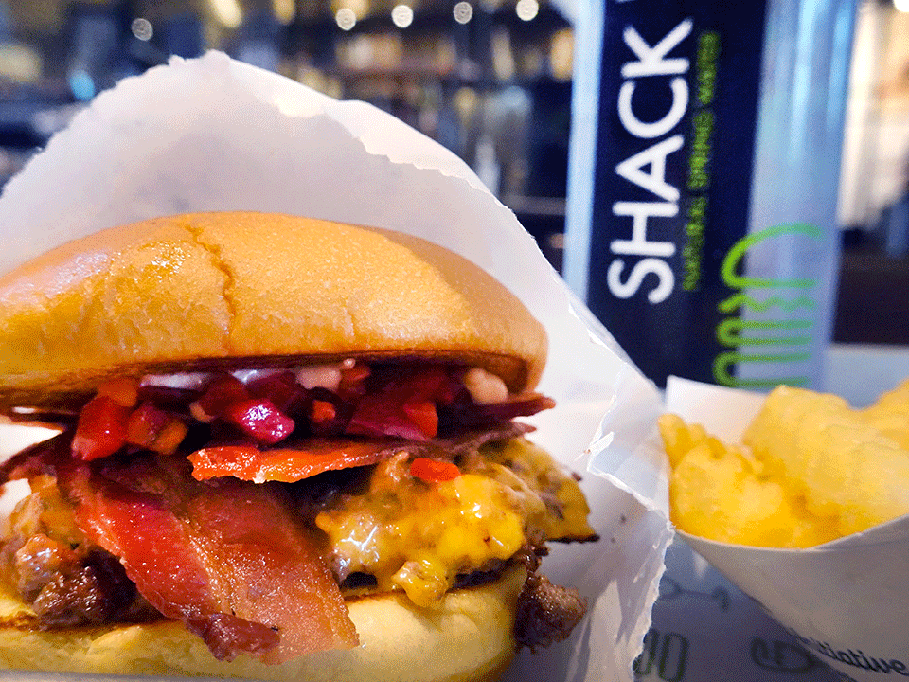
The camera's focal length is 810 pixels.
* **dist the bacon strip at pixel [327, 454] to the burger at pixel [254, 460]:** 12 mm
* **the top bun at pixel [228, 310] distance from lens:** 130 mm
